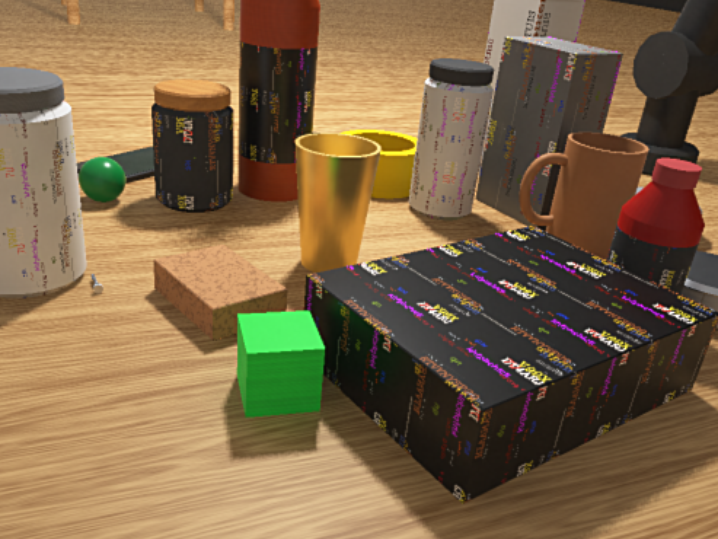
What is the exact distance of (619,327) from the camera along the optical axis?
406mm

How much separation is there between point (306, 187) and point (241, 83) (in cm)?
20.0

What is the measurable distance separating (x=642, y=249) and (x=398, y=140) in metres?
0.375

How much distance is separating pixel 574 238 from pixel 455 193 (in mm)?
123

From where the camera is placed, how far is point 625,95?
1476 millimetres

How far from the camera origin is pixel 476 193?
2.535 feet

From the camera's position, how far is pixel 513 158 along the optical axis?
718mm

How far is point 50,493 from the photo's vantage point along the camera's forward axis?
325 millimetres

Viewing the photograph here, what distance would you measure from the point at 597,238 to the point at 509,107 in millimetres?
169

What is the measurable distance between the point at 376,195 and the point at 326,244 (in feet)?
0.688

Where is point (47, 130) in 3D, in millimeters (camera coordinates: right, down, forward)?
(-204, -91, 452)

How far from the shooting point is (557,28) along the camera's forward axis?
765 mm

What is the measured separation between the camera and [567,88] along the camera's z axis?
647 mm

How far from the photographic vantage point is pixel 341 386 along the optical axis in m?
0.421

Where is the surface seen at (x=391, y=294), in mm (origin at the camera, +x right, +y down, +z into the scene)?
(19, 15, 416)

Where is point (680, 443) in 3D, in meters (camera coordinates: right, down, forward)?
(0.191, 0.103, 0.408)

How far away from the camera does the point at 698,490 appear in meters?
0.372

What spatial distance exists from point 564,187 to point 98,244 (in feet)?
1.367
